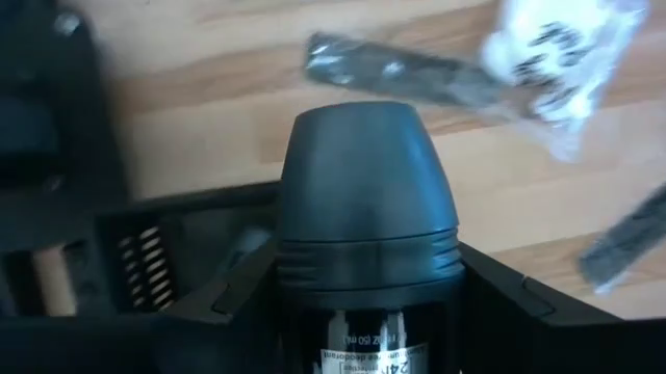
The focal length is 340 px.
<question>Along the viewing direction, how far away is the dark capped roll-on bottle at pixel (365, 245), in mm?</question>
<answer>Its depth is about 71 millimeters.</answer>
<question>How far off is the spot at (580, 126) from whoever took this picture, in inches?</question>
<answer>I'd estimate 8.8 inches.</answer>
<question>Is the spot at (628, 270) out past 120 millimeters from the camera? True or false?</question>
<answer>True</answer>
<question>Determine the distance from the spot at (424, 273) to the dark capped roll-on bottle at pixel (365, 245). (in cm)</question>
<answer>Roughly 1.4 centimeters.</answer>
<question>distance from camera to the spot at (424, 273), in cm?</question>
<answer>Estimated at 7.2 centimeters.</answer>
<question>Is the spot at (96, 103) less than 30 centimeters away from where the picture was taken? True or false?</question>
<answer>True</answer>
